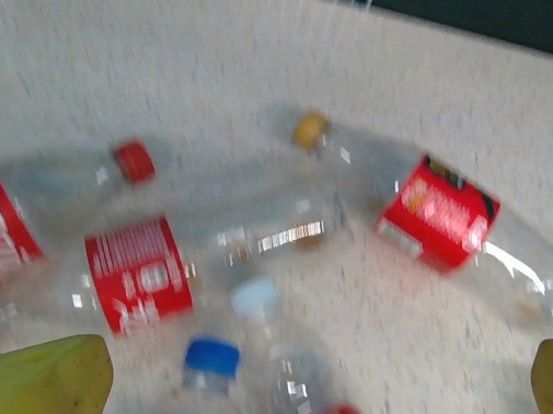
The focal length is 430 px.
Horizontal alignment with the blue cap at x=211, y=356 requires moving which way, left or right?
Left!

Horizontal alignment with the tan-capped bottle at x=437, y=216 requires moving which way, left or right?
Right!

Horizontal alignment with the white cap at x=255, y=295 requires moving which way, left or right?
Left!

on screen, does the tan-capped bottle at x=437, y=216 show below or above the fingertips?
The tan-capped bottle at x=437, y=216 appears above the fingertips in the image.

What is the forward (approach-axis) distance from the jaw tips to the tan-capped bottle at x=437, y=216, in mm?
184 mm in the pointing direction.

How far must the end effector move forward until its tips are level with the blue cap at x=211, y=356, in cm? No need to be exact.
About 10 cm, forward only.

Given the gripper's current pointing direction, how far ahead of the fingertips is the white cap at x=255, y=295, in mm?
That'd be 135 mm.

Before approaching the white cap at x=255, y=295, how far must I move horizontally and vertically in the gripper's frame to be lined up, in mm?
To line the gripper up with the white cap at x=255, y=295 in its own frame, it should move 39 mm left and 92 mm down.

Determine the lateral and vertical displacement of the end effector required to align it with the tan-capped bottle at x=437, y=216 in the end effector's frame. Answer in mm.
Move the gripper 78 mm right and 64 mm down.

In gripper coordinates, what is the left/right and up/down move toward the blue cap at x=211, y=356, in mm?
Aligning the claw with the blue cap at x=211, y=356 in the gripper's frame takes 59 mm left and 107 mm down.

